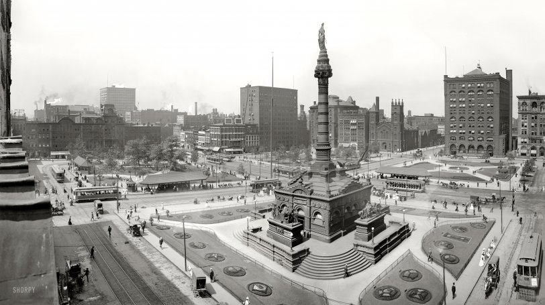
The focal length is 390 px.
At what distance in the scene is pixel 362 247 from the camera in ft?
112

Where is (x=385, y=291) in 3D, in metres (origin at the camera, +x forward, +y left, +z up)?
(27.11, -7.90, -9.71)

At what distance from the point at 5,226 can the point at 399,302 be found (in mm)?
26660

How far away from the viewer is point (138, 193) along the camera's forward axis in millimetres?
63906

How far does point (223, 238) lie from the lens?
39.4m

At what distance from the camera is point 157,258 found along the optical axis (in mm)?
33281

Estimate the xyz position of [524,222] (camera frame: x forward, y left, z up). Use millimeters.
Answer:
(44875, -29153, -8152)

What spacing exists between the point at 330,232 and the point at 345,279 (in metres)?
7.37

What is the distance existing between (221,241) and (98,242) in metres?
11.7

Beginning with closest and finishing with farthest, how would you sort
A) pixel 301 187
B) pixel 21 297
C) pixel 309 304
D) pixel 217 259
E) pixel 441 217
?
pixel 21 297, pixel 309 304, pixel 217 259, pixel 301 187, pixel 441 217

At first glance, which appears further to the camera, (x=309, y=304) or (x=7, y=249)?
(x=309, y=304)

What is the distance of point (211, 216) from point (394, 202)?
27561 mm

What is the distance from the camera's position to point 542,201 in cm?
5628

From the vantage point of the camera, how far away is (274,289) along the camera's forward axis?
90.7ft

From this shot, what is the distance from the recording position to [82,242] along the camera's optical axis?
37469mm

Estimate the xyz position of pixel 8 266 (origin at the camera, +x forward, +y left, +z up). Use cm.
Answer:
(270, 184, -80)

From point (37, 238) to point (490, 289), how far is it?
99.7 feet

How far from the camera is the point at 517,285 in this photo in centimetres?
2666

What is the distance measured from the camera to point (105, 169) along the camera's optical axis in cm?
7831

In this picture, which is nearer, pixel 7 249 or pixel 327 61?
pixel 7 249

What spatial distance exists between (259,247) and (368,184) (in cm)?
1649

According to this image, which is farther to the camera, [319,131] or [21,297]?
[319,131]

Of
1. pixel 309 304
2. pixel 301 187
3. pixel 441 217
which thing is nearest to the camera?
pixel 309 304
